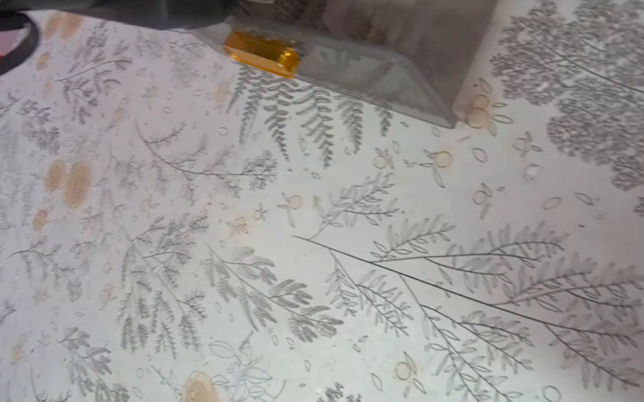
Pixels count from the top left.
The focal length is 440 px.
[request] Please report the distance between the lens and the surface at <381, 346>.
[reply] ~21.1 cm
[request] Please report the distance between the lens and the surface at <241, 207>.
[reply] ~28.3 cm
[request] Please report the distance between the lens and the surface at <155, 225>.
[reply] ~32.1 cm
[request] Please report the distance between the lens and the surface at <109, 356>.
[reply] ~31.1 cm
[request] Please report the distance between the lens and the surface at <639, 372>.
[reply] ~15.6 cm
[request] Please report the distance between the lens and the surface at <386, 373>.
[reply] ~20.6 cm
